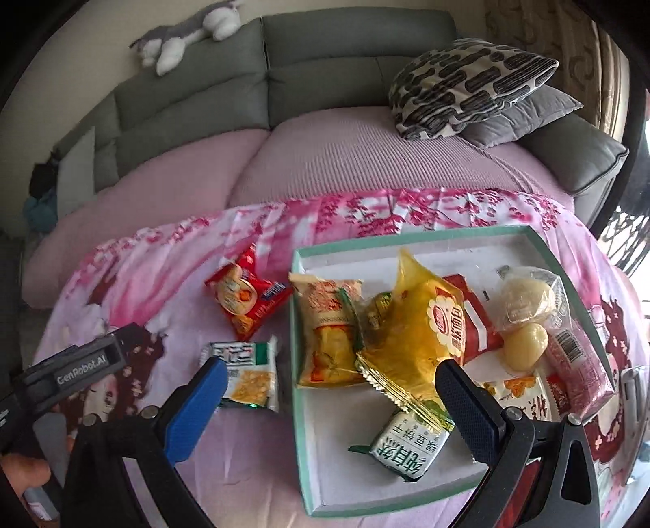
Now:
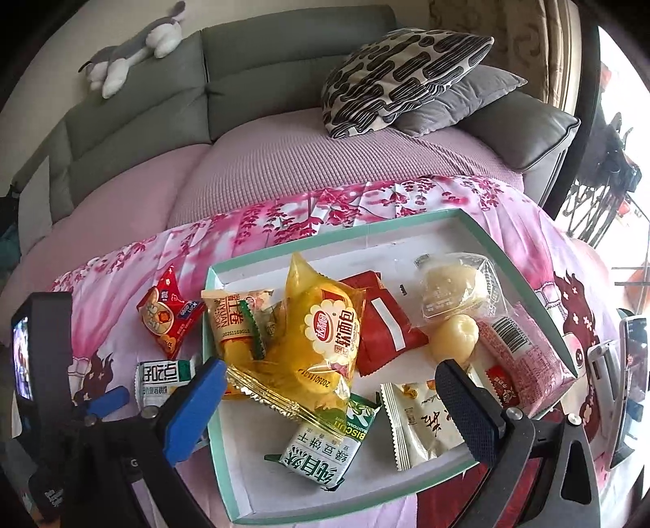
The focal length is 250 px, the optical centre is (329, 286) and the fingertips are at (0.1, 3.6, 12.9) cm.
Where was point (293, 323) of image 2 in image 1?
[411, 315]
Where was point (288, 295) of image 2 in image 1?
[404, 287]
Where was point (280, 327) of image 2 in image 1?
[391, 318]
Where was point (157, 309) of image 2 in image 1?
[239, 286]
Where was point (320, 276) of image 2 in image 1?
[427, 273]
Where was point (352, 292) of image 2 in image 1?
[457, 291]
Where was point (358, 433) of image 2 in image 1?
[448, 425]
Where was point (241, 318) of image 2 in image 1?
[339, 306]
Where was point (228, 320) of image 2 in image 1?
[326, 306]
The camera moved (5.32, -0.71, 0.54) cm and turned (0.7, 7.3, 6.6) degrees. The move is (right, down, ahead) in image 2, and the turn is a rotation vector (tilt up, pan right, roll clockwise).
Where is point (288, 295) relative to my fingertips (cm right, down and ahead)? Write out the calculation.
In image 1: (404, 287)
Lens distortion: small
Without the rotation = (404, 287) rotated by (-0.7, -7.3, -6.6) degrees = (370, 283)
Parallax in x = 370 - 288 = 82 px
Pixels from centre = 370 - 329 = 41 px
Depth = (focal length * move right - pixels from centre * move ahead) / parallax = (250 * 5.32 - 41 * 0.54) / 82 = (1330 - 22.14) / 82 = 1307.86 / 82 = 15.9 cm
Right of the camera = (x - centre x) * depth / focal length = (288 - 329) * 15.9 / 250 = -2.6 cm
Down from the camera = (y - centre y) * depth / focal length = (295 - 286) * 15.9 / 250 = 0.6 cm
From the fingertips = (right, down, depth) - fingertips = (-2.6, 0.6, 15.9) - (0.1, 3.6, 12.9) = (-2.7, -3.0, 3.0) cm
Between the fingers? no
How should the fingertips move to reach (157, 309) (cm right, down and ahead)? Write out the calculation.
In image 1: (239, 286)
Lens distortion: too large to triangulate
Estimated depth: about 18.2 cm
Right of the camera: about -15.3 cm
Down from the camera: about 2.0 cm
From the fingertips = (right, down, depth) - fingertips = (-15.3, 2.0, 18.2) - (0.1, 3.6, 12.9) = (-15.4, -1.6, 5.3) cm
Between the fingers? no
